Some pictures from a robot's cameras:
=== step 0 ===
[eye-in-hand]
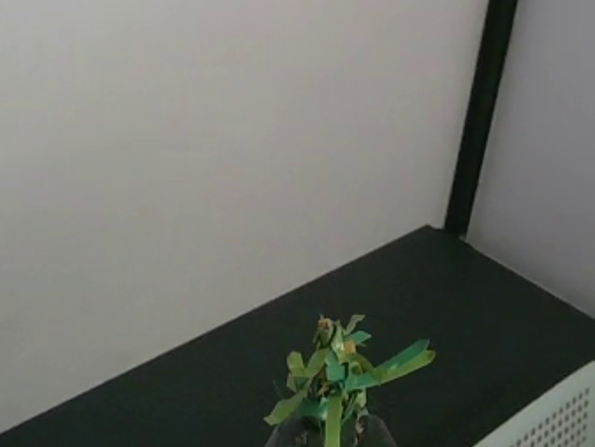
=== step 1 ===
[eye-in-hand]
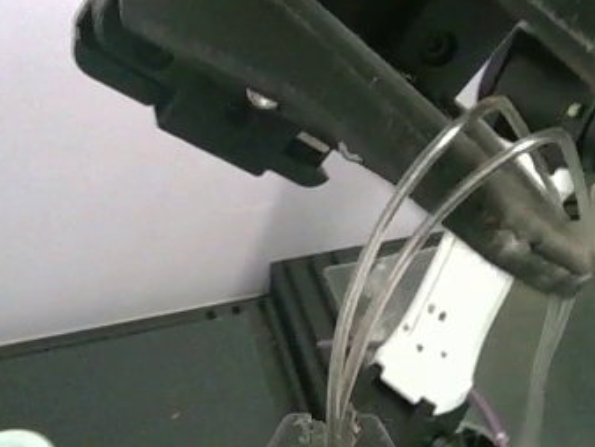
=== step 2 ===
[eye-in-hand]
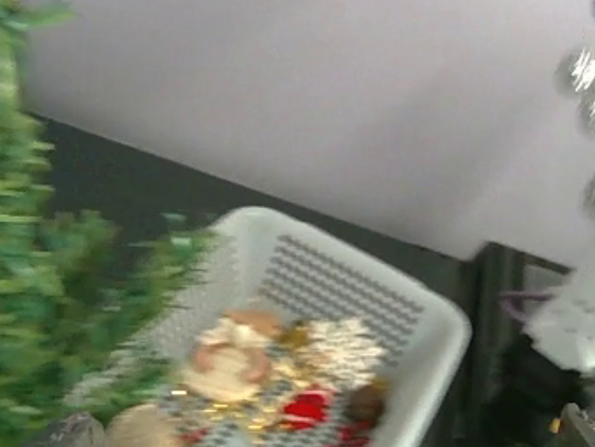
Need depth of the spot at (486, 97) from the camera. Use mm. roughly 834 mm
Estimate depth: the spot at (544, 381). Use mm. roughly 602 mm
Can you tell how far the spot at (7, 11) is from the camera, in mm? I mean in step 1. roughly 578 mm
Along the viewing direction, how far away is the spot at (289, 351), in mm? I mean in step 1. roughly 741 mm
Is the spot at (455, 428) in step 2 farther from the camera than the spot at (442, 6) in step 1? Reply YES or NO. YES
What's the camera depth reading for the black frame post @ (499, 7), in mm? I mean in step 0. roughly 881 mm
